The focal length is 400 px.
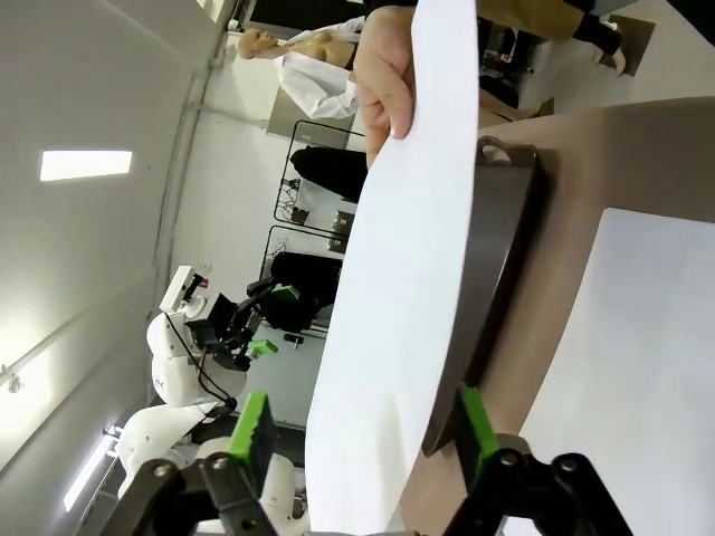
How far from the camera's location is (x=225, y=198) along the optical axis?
4.249 meters

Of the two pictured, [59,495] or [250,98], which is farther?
[250,98]

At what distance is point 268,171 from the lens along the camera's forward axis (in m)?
4.184

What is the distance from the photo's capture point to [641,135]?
25.1 cm

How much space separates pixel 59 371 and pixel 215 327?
107.04 inches

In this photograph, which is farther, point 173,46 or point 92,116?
point 173,46

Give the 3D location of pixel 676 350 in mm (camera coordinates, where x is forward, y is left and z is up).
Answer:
(191, -195, -43)

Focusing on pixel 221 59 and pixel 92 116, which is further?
pixel 221 59

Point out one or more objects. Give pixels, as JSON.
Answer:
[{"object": "sheet", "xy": [402, 279]}]

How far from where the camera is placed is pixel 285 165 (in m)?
4.161

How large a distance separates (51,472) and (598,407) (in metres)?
3.494

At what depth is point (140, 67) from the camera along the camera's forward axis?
8.130 ft

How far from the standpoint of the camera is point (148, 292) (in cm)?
406.8

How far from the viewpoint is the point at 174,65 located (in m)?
3.049

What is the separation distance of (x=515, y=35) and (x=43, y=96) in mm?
2893

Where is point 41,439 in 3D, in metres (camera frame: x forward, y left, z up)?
(2.085, 2.288, -1.141)

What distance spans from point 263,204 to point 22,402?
312.3 centimetres

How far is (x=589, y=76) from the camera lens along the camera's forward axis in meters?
1.557
